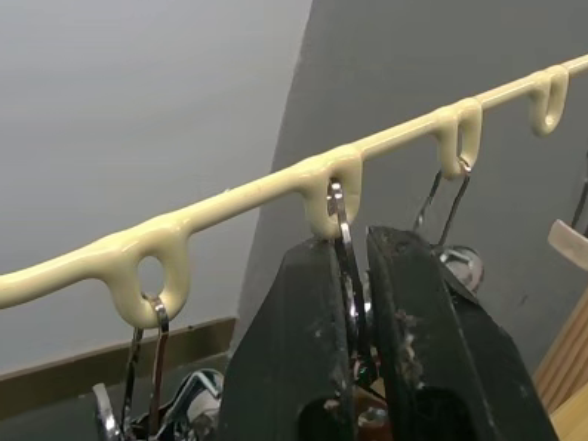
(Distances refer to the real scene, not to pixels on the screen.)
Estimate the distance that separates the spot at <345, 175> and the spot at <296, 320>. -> 1.4 inches.
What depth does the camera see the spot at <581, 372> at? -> 19.2 inches.
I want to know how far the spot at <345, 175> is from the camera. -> 4.1 inches.
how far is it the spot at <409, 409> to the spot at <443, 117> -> 2.7 inches.
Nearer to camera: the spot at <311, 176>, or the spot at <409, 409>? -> The spot at <409, 409>.
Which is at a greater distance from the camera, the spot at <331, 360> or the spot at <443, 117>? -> The spot at <443, 117>.
